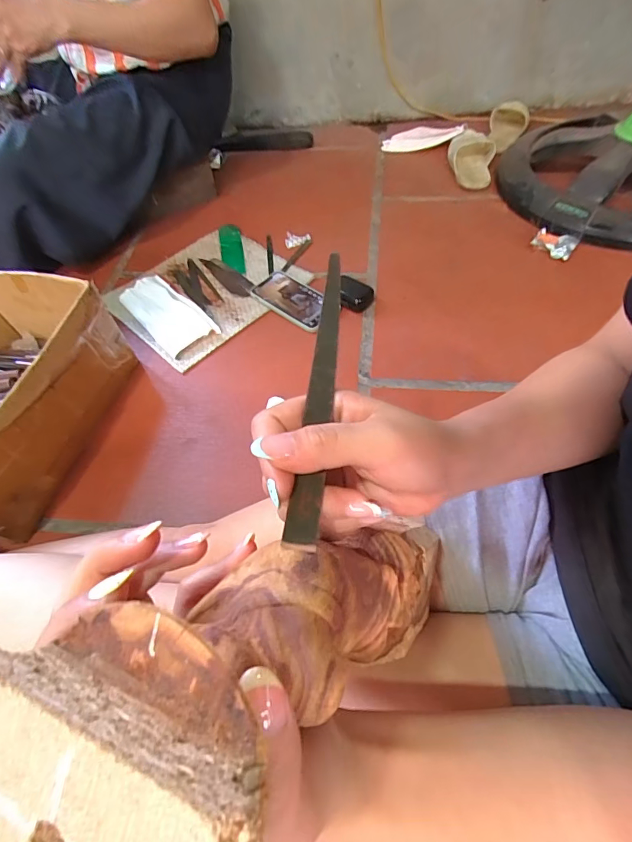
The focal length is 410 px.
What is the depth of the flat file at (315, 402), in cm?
22.3
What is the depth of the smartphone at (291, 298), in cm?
72.1
